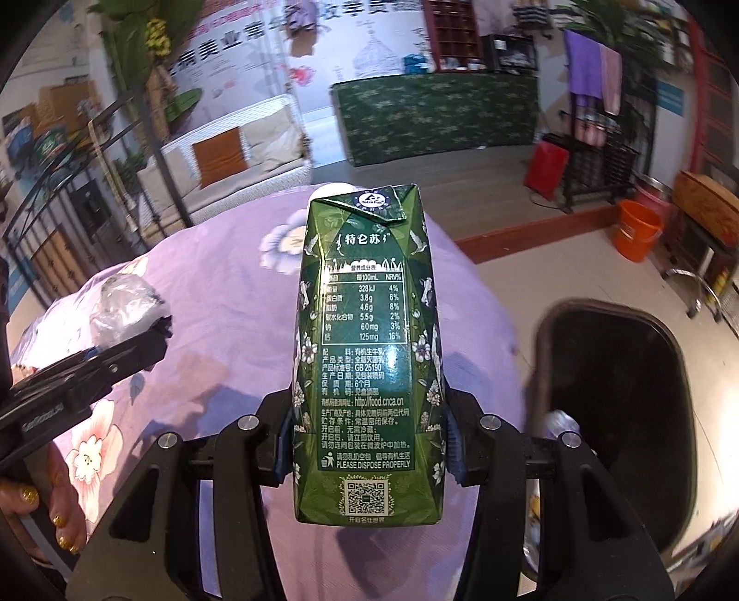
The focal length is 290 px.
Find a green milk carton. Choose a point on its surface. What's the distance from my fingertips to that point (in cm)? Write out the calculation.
Where the fingertips would meet: pixel (374, 378), depth: about 12.9 cm
Green milk carton: pixel (367, 352), depth: about 8.5 cm
Forward = object depth - fingertip depth = 8.5 - 12.9 = -4.4 cm
Right of the fingertips: about -0.2 cm
Down from the fingertips: about -2.1 cm
Distance = sqrt(forward^2 + right^2 + down^2) = sqrt((-4.4)^2 + (-0.2)^2 + (-2.1)^2) = 4.9 cm
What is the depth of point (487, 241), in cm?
117.8
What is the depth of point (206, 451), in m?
0.07
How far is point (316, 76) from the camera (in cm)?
189.4
